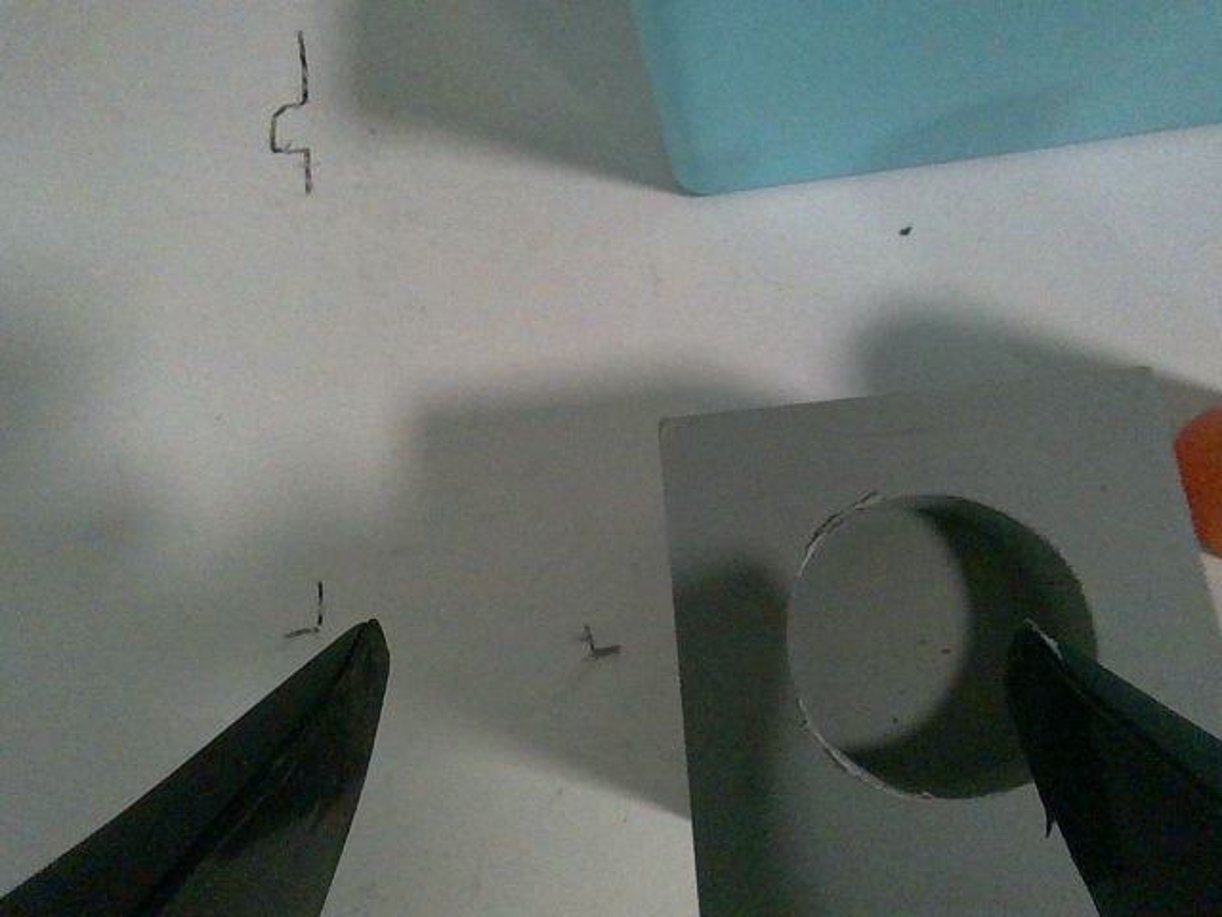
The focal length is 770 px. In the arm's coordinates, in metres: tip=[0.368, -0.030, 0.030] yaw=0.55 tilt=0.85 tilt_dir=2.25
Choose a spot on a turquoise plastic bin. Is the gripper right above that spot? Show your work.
Turquoise plastic bin: pixel (774, 90)
Going straight down, the gripper lands at: (686, 651)
Gap right in the picture: about 0.024 m
Gap up in the picture: about 0.140 m
Picture right, in the arm's axes = (cos(yaw), sin(yaw)) = (cos(0.55), sin(0.55)) = (0.853, 0.523)
Picture up, in the arm's axes = (-sin(yaw), cos(yaw)) = (-0.523, 0.853)
Move = gap right * picture right + gap up * picture up = 0.024 * (0.853, 0.523) + 0.140 * (-0.523, 0.853) = (-0.053, 0.132) m
Target = tip + move = (0.368, -0.030) + (-0.053, 0.132) = (0.315, 0.102) m
Length of the move = sqrt((-0.053)^2 + 0.132^2) = 0.142 m
Lined up (within 0.02 m)? 0.142 >= 0.02, so no
